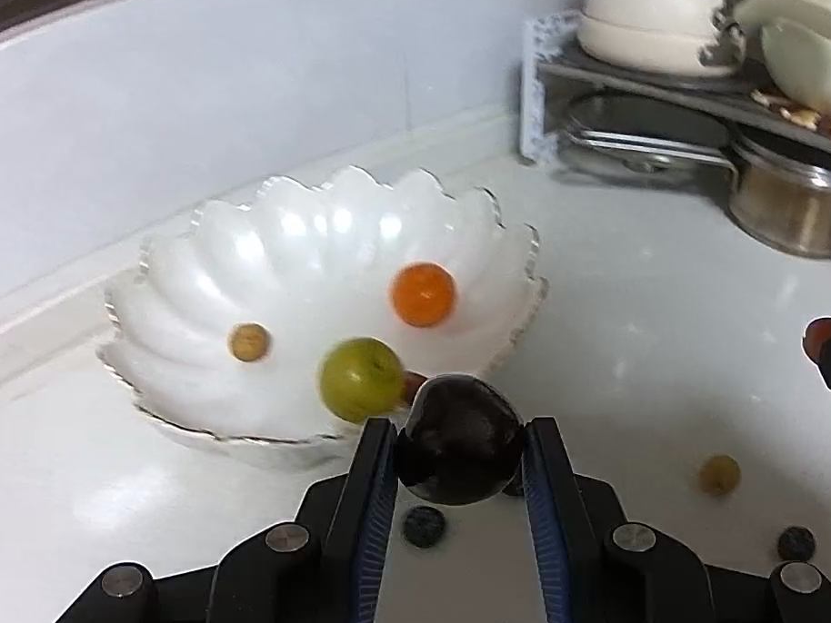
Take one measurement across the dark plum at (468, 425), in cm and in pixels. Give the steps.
Real size ≈ 2.9 cm
Opposite edges: (436, 504), (486, 382)
Size in the image = √((486 − 436)² + (504 − 382)²) = 132 px
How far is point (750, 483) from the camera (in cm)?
27.5
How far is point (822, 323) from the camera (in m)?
0.147
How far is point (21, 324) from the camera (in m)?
0.345
